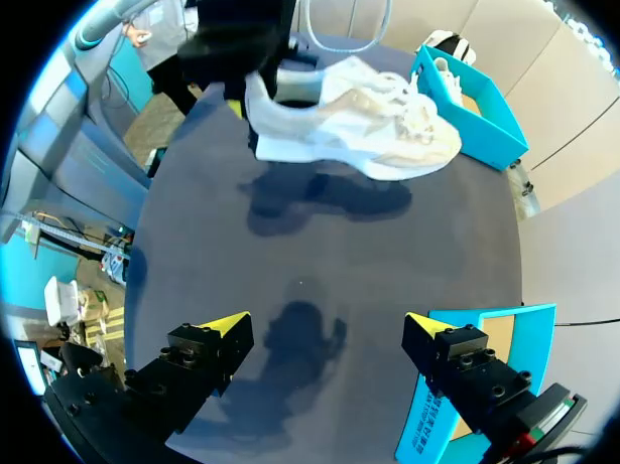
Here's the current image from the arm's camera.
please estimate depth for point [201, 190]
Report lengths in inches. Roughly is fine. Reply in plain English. In this image, the depth of point [201, 190] is roughly 16 inches.
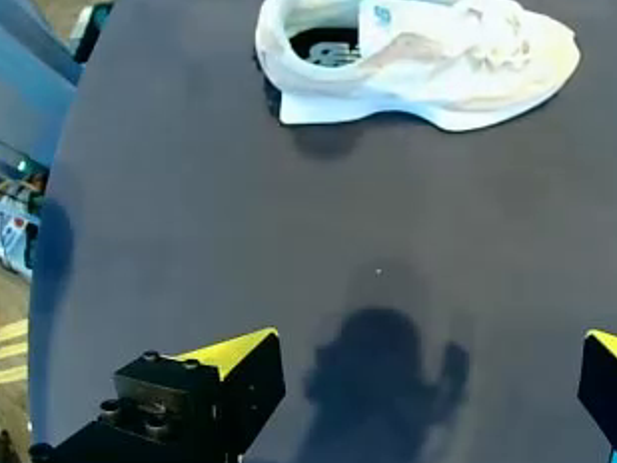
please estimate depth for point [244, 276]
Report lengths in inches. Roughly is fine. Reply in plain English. In this image, the depth of point [244, 276] is roughly 15 inches.
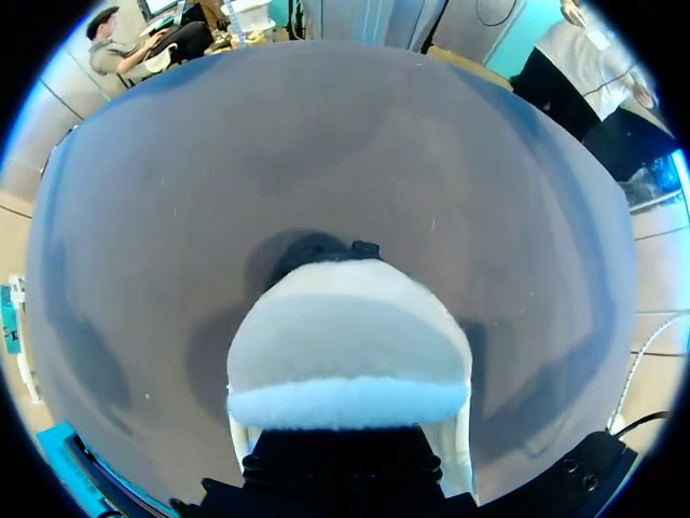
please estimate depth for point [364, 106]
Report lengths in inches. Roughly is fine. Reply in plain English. In this image, the depth of point [364, 106] is roughly 6 inches.
